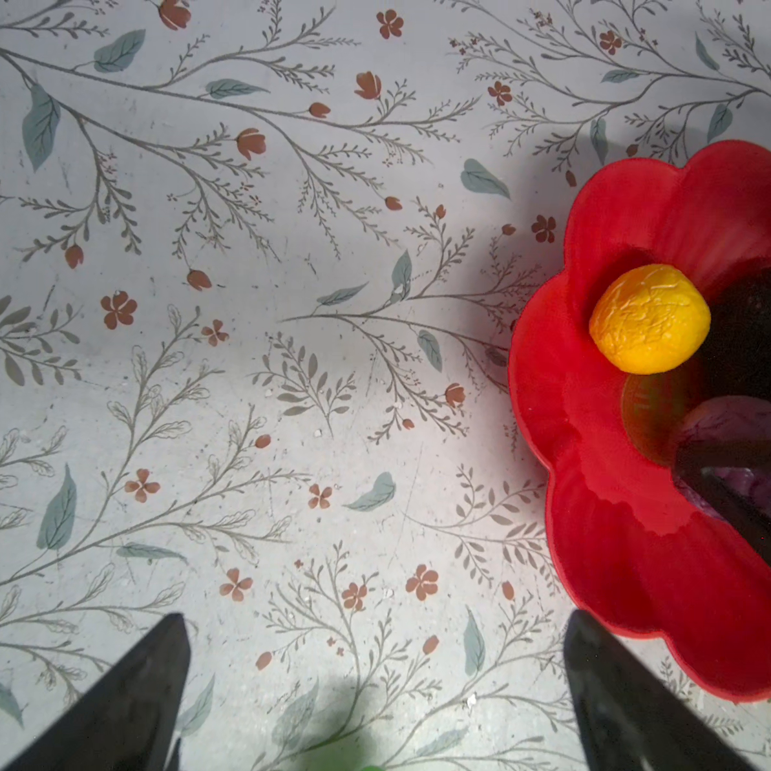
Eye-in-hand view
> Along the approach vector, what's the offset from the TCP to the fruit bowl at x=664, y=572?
0.105 meters
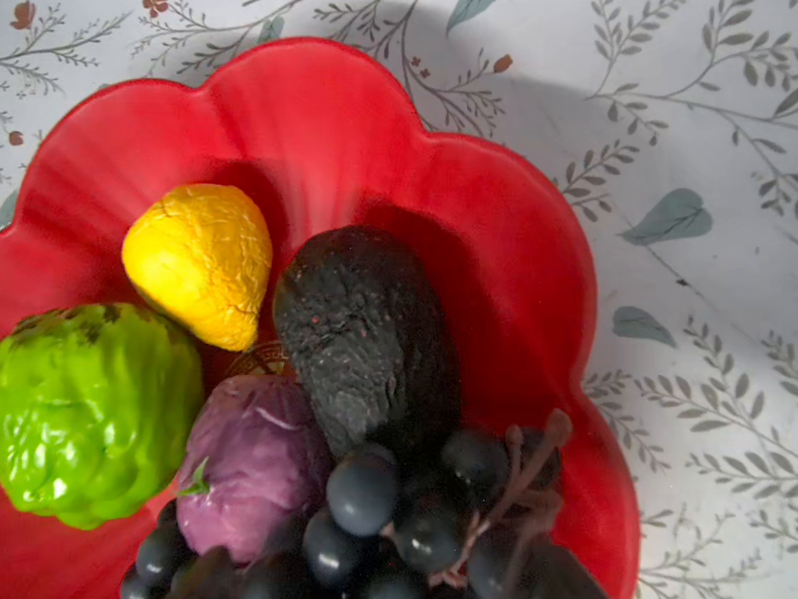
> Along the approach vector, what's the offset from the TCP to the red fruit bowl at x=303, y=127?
0.139 meters
